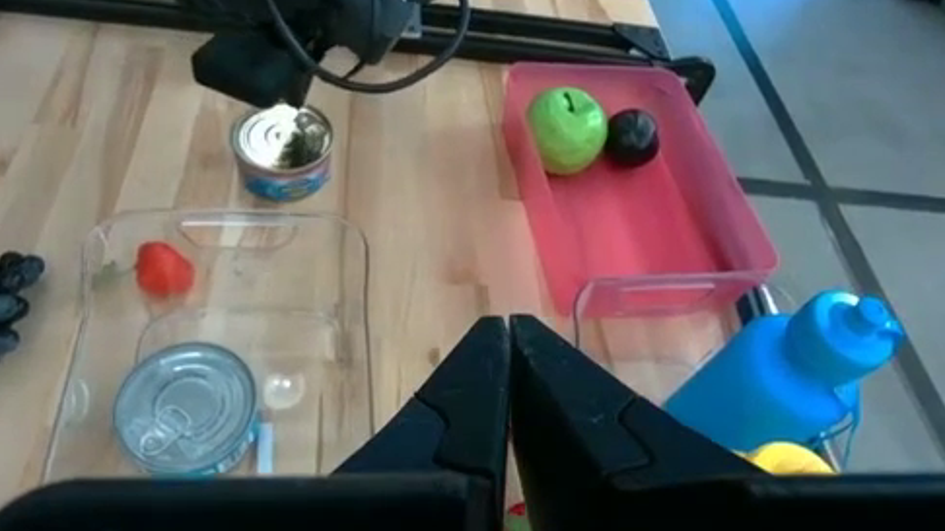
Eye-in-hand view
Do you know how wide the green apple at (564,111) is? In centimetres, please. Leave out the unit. 7.1
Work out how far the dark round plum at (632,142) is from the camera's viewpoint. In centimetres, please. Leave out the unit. 61.6
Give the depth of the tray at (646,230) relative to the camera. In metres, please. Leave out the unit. 0.606
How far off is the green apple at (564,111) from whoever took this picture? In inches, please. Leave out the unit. 22.7
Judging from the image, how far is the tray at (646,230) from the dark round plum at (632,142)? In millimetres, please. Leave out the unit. 87
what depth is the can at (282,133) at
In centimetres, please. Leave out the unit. 53.0
